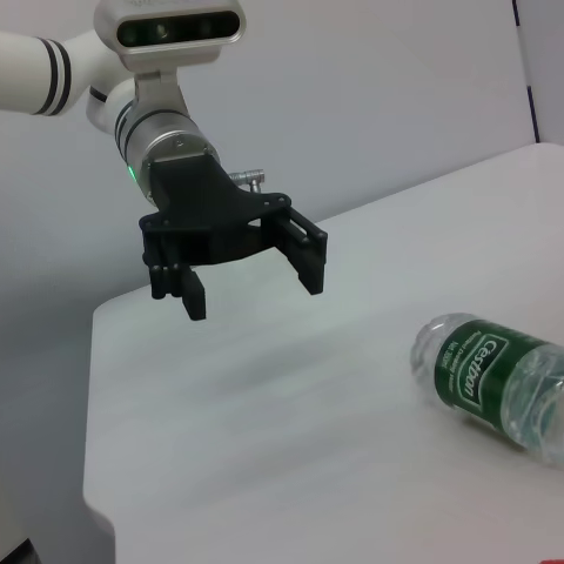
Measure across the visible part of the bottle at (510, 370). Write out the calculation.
Real span ≈ 5.8 cm
Opposite edges: (491, 427), (523, 332)
Span in the image = √((523 − 491)² + (427 − 332)²) = 100 px
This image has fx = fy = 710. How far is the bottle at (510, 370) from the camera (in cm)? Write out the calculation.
Distance from the camera = focal length × real span ÷ span in the image = 710 × 5.8 ÷ 100 = 41.2 cm
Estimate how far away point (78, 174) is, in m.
0.85
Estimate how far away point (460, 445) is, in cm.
43.8
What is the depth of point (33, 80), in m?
0.53
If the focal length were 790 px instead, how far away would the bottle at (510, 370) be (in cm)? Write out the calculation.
Distance from the camera = focal length × real span ÷ span in the image = 790 × 5.8 ÷ 100 = 45.8 cm
